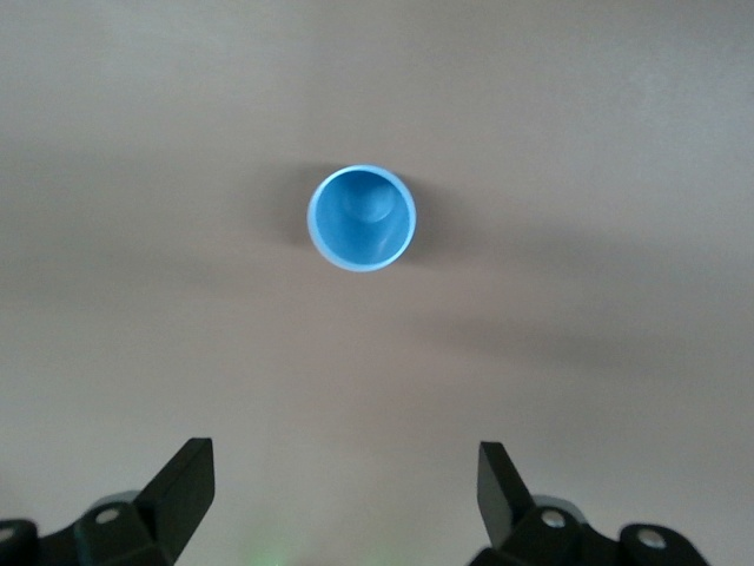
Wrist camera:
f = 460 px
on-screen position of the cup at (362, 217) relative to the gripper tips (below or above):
Above.
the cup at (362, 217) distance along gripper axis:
291 millimeters.
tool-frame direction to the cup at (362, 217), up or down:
Up.
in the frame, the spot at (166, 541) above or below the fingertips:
Below.
